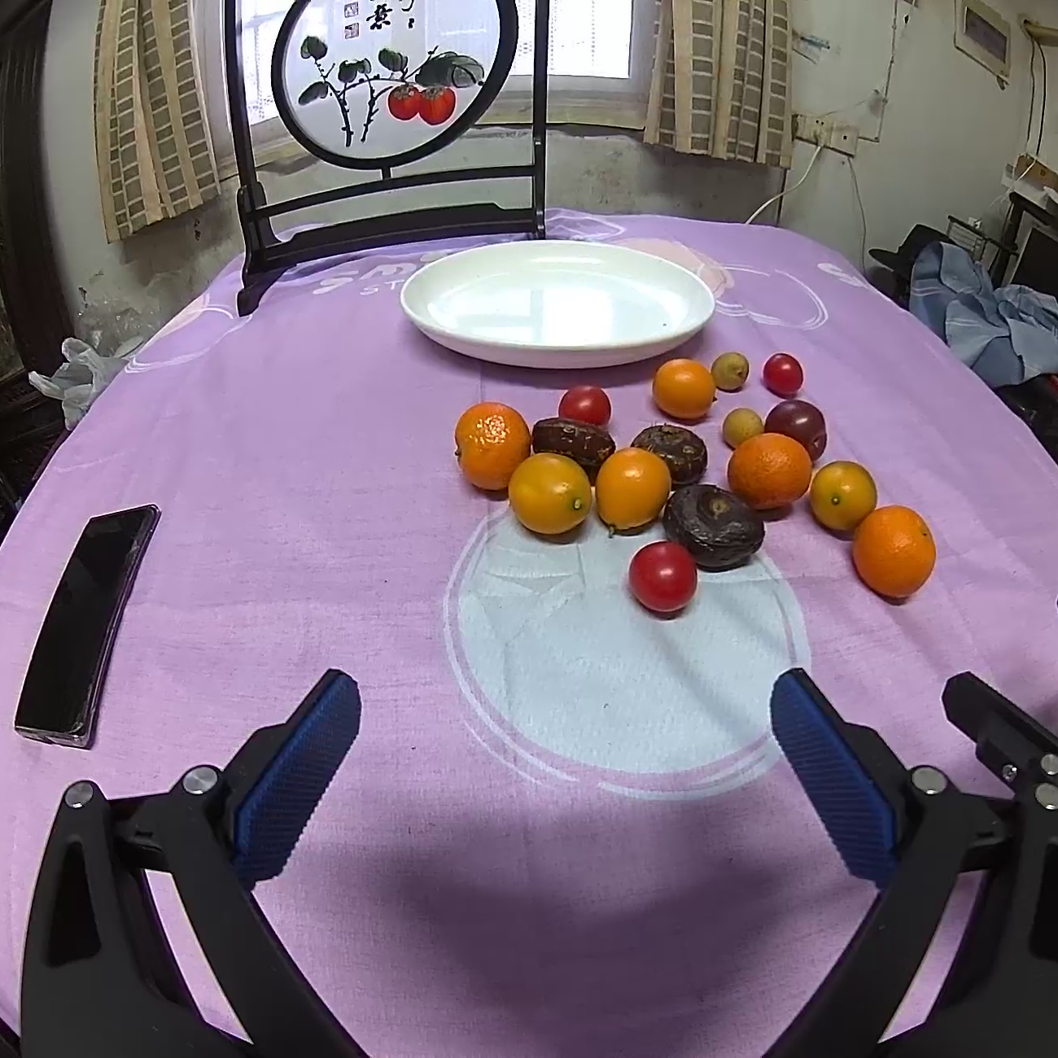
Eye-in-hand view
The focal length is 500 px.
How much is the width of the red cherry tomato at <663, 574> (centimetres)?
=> 2.9 cm
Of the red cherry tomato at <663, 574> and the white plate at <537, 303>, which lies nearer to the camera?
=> the red cherry tomato
